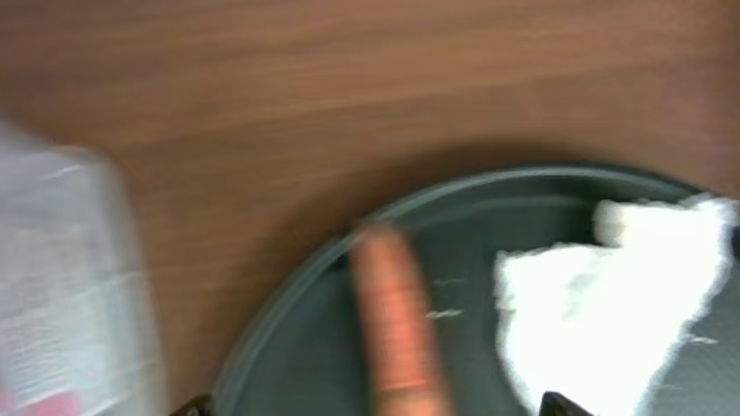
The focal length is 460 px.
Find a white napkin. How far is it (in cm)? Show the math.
Location: (602, 304)
Edges: (497, 295), (694, 321)
Span in the image = sqrt((694 - 497)^2 + (321 - 295)^2) = 199 px
Physical span ≈ 10.7 cm
Distance from the camera = focal length * physical span / span in the image = 460 * 10.7 / 199 = 24.7 cm
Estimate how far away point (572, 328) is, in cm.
23.2
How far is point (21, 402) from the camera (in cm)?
24.1
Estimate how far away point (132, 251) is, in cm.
24.7
